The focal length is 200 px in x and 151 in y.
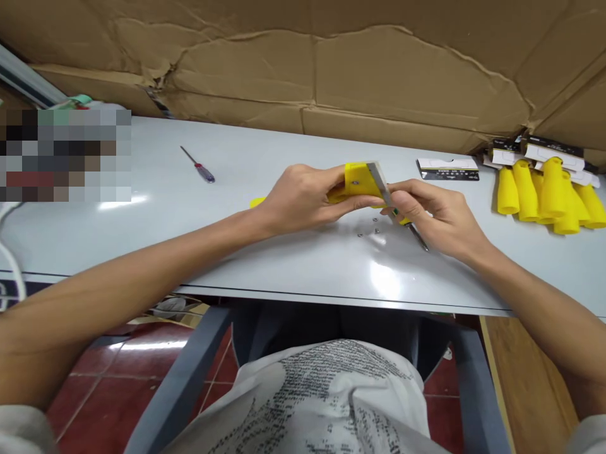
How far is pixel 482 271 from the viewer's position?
0.164 metres

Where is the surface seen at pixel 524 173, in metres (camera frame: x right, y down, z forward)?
(0.382, -0.126, 0.262)

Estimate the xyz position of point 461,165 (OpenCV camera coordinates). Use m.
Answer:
(0.290, -0.155, 0.310)

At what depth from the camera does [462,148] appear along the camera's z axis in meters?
0.338

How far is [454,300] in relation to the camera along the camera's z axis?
0.212 metres

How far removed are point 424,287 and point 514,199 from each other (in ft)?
0.818

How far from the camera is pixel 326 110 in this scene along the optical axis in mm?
364

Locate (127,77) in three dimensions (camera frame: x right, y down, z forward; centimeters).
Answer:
(-27.5, -33.0, 42.2)

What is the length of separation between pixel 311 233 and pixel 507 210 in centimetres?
30.9

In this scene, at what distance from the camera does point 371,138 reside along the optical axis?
15.39 inches

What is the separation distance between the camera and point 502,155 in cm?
28.0

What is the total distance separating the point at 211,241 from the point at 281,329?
489 mm

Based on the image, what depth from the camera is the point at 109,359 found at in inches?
40.44

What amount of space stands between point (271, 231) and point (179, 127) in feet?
1.311

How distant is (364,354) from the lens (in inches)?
14.54

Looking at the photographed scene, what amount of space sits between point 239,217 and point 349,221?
143mm

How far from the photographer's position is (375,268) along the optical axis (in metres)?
0.248
